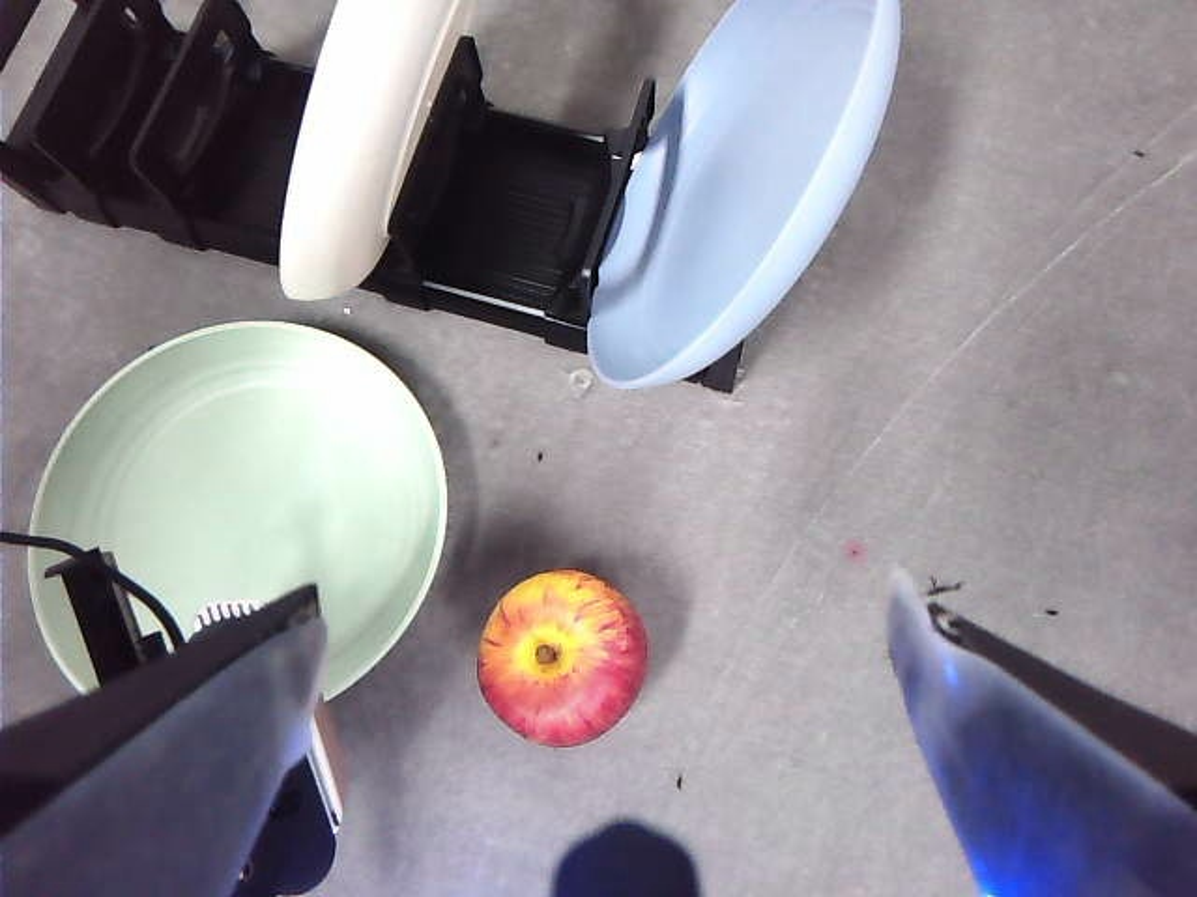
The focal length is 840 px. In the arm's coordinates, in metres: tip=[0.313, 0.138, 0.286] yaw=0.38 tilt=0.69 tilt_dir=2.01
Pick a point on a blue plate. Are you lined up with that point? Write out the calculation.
Blue plate: pixel (749, 178)
Where the gripper would land if it went straight down: (634, 675)
Gap right in the picture ≈ 0.051 m
Gap up in the picture ≈ 0.208 m
Picture right, in the arm's axes = (cos(yaw), sin(yaw)) = (cos(0.38), sin(0.38)) = (0.929, 0.371)
Picture up, in the arm's axes = (-sin(yaw), cos(yaw)) = (-0.371, 0.929)
Move = gap right × picture right + gap up × picture up = 0.051 × (0.929, 0.371) + 0.208 × (-0.371, 0.929) = (-0.030, 0.212) m
New position = tip + move = (0.313, 0.138) + (-0.030, 0.212) = (0.283, 0.350) m
Length of the move = √((-0.030)² + 0.212²) = 0.214 m
Lined up (within 0.02 m)? 0.214 ≥ 0.02, so no
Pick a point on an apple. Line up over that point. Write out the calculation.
Apple: pixel (563, 654)
Where the gripper would land if it went straight down: (634, 675)
Gap right in the picture ≈ -0.028 m
Gap up in the picture ≈ 0.007 m
Picture right, in the arm's axes = (cos(yaw), sin(yaw)) = (cos(0.38), sin(0.38)) = (0.929, 0.371)
Picture up, in the arm's axes = (-sin(yaw), cos(yaw)) = (-0.371, 0.929)
Move = gap right × picture right + gap up × picture up = -0.028 × (0.929, 0.371) + 0.007 × (-0.371, 0.929) = (-0.029, -0.004) m
New position = tip + move = (0.313, 0.138) + (-0.029, -0.004) = (0.284, 0.134) m
Length of the move = √((-0.029)² + (-0.004)²) = 0.029 m
Lined up to begin with (within 0.02 m)? 0.029 ≥ 0.02, so no
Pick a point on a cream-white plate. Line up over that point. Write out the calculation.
Cream-white plate: pixel (365, 141)
Where the gripper would land if it went straight down: (634, 675)
Gap right in the picture ≈ -0.089 m
Gap up in the picture ≈ 0.170 m
Picture right, in the arm's axes = (cos(yaw), sin(yaw)) = (cos(0.38), sin(0.38)) = (0.929, 0.371)
Picture up, in the arm's axes = (-sin(yaw), cos(yaw)) = (-0.371, 0.929)
Move = gap right × picture right + gap up × picture up = -0.089 × (0.929, 0.371) + 0.170 × (-0.371, 0.929) = (-0.146, 0.125) m
New position = tip + move = (0.313, 0.138) + (-0.146, 0.125) = (0.167, 0.263) m
Length of the move = √((-0.146)² + 0.125²) = 0.192 m
Lined up to begin with (within 0.02 m)? 0.192 ≥ 0.02, so no
